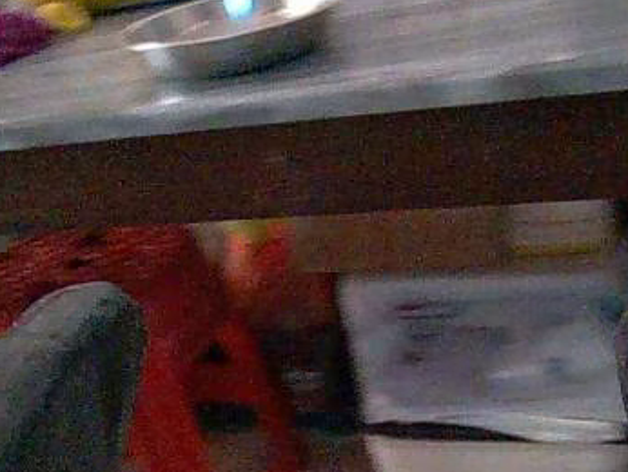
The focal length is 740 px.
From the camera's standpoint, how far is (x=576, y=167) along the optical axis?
16.29 inches

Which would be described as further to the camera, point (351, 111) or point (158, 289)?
point (158, 289)

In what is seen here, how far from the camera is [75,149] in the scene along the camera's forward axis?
0.478m

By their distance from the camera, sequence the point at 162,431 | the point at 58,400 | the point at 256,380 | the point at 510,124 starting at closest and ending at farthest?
the point at 58,400, the point at 510,124, the point at 162,431, the point at 256,380

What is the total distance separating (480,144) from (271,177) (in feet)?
0.420

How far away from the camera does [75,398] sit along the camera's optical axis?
76mm

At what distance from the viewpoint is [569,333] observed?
2.914 ft

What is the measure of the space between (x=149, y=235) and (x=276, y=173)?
47.8cm

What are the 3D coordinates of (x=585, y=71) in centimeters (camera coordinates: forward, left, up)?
(37.8, -13.8, 8.3)

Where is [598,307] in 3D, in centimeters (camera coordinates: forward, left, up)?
(91.2, -35.8, -9.0)

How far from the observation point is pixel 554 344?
878 mm

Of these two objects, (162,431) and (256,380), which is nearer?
(162,431)

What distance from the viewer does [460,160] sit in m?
0.426

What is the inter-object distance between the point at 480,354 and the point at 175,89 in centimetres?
55.7

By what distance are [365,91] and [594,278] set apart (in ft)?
1.954

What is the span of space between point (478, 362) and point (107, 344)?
83.6cm

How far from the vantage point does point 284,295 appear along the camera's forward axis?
3.607 feet

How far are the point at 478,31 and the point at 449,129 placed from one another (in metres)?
0.090

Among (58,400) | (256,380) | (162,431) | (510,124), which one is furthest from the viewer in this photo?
(256,380)

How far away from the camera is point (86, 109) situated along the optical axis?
0.480 metres

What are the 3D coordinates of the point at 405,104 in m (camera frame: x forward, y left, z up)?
(0.409, -0.050, 0.072)

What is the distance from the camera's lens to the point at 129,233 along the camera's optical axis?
90.9 centimetres

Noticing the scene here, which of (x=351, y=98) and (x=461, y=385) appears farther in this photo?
(x=461, y=385)
